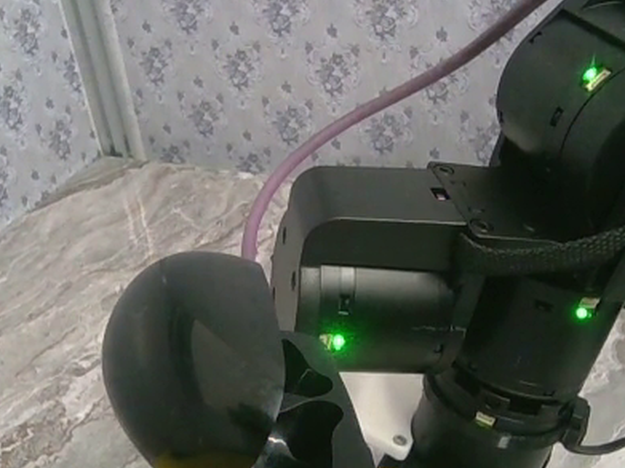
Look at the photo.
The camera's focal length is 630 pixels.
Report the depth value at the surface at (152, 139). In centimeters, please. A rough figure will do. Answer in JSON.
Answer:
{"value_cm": 85}
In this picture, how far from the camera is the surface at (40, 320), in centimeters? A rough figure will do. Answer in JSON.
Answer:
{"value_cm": 53}
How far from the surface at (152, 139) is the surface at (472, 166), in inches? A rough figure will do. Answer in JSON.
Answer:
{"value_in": 27}
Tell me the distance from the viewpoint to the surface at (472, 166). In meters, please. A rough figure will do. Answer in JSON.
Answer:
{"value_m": 0.24}
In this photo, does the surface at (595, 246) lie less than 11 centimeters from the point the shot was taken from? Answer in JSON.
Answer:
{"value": false}
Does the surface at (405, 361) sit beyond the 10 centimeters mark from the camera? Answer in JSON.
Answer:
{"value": true}
